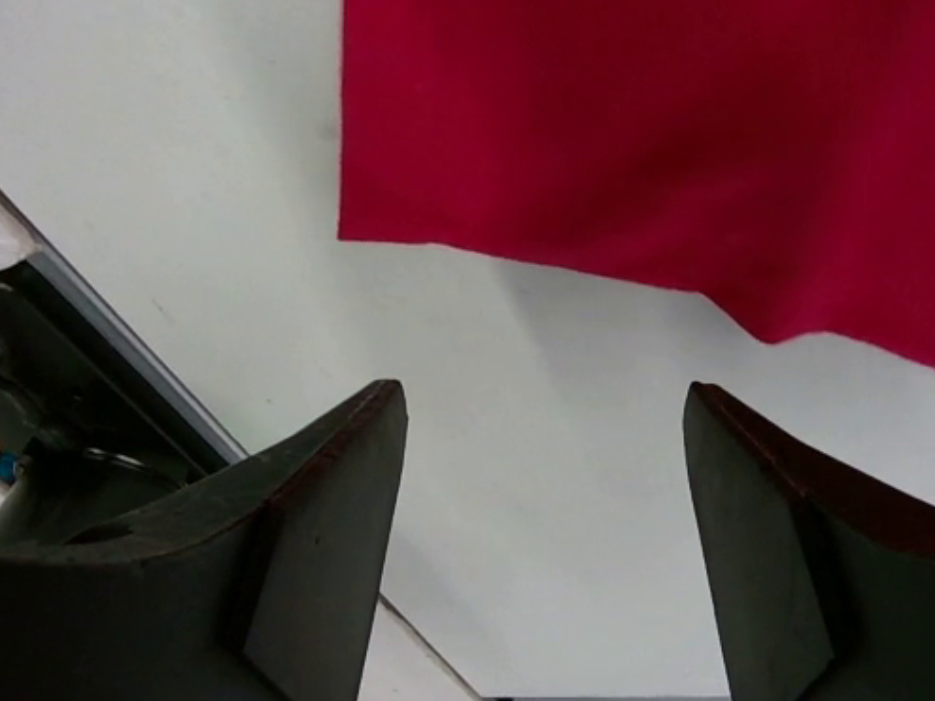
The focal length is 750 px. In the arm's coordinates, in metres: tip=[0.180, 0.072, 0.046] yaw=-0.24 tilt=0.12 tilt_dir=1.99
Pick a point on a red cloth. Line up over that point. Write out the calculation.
Red cloth: at (822, 85)
Spot straight below the gripper: (555, 253)
Error right in the picture ≈ 0.051 m
Error up in the picture ≈ 0.047 m
Picture right, in the arm's axes = (cos(yaw), sin(yaw)) = (cos(-0.24), sin(-0.24)) = (0.971, -0.238)
Picture up, in the arm's axes = (-sin(yaw), cos(yaw)) = (0.238, 0.971)
Move = error right × picture right + error up × picture up = 0.051 × (0.971, -0.238) + 0.047 × (0.238, 0.971) = (0.061, 0.033) m
New position = tip + move = (0.180, 0.072) + (0.061, 0.033) = (0.241, 0.105) m
Length of the move = √(0.061² + 0.033²) = 0.069 m
Lined up to begin with (within 0.02 m)? 0.069 ≥ 0.02, so no
